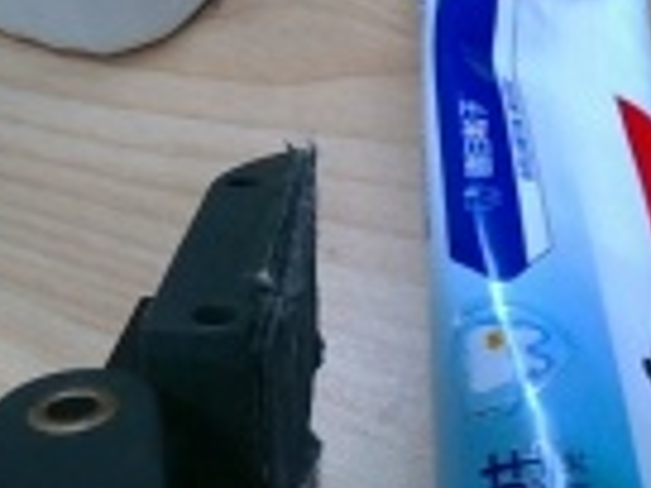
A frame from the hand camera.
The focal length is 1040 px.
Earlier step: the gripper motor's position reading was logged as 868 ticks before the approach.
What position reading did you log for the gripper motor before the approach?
The gripper motor's position reading was 868 ticks.
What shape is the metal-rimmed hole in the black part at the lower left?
The metal-rimmed hole is round.
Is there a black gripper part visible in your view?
Yes, a black gripper part is visible at the lower left.
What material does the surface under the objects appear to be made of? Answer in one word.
Wood
How far away from the viewer does the spot at (524, 16) sit? (in cm)
That's 17.3 cm.
Determine whether the tube seen at (538, 351) is positioned at a distance of less than 7.7 cm from the camera. Yes or no?
No
The spot at (356, 21) is less than 40 cm from camera, true? Yes or no?
Yes
